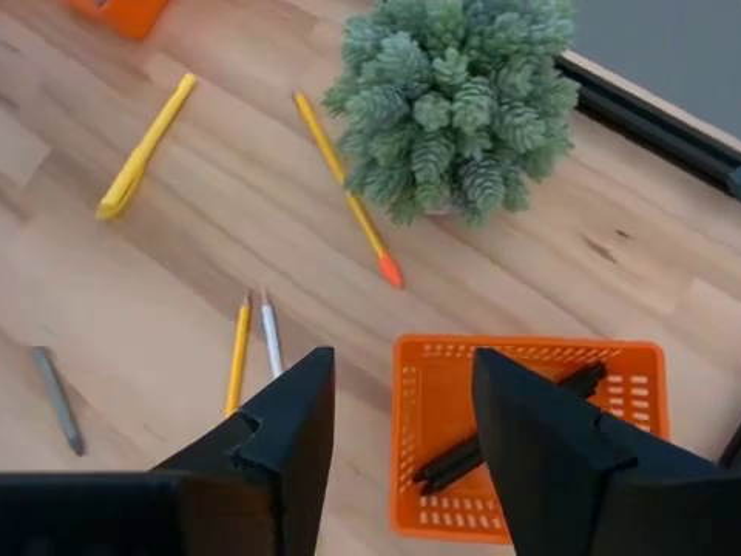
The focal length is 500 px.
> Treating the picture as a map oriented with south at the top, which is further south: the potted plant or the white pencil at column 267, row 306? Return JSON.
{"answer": "the potted plant"}
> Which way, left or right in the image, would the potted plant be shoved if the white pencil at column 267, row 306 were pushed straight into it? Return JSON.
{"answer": "right"}
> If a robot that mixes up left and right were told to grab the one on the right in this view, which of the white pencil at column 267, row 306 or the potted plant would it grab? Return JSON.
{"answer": "the white pencil"}
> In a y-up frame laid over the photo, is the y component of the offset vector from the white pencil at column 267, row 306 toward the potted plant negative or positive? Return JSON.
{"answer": "positive"}
